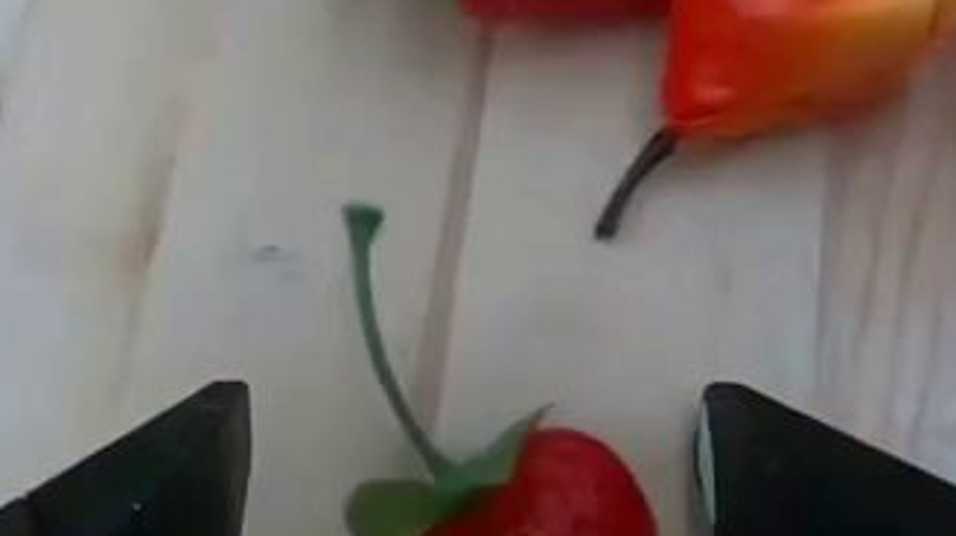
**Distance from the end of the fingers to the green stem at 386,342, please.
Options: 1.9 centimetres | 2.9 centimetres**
1.9 centimetres

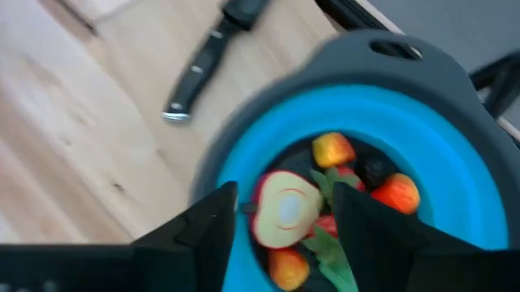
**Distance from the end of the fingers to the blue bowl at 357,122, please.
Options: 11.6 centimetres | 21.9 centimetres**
11.6 centimetres

